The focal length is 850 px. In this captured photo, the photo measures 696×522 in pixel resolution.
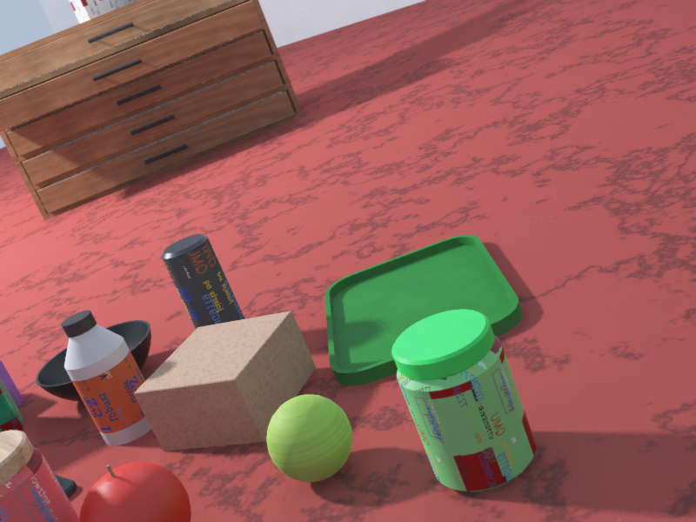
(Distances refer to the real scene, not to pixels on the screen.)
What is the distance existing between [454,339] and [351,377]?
235 millimetres

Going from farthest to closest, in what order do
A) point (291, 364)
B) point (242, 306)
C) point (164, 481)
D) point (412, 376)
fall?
point (242, 306)
point (291, 364)
point (164, 481)
point (412, 376)

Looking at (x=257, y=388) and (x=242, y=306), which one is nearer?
(x=257, y=388)

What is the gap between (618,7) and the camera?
2016 millimetres

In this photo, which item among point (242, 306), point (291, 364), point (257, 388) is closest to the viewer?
point (257, 388)

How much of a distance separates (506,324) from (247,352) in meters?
0.231

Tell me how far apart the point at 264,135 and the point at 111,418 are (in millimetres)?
1445

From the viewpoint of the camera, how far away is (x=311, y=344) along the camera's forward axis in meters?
0.880

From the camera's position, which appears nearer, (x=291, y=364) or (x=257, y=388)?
(x=257, y=388)

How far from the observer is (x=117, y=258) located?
60.41 inches

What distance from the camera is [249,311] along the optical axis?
1039 millimetres

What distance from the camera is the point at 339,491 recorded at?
0.622m

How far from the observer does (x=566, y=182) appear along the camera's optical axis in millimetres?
1047

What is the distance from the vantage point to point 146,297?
49.25 inches

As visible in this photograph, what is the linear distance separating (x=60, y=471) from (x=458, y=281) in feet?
1.438

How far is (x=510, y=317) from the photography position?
751 mm

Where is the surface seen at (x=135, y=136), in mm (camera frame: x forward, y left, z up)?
(2180, 547, 321)

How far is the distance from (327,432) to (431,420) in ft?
0.327

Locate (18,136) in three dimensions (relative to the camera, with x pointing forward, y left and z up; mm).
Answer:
(2139, 831, 315)

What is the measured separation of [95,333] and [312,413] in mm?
291

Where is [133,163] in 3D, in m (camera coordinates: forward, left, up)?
(2.199, 0.556, 0.254)

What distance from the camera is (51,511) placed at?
2.005 ft
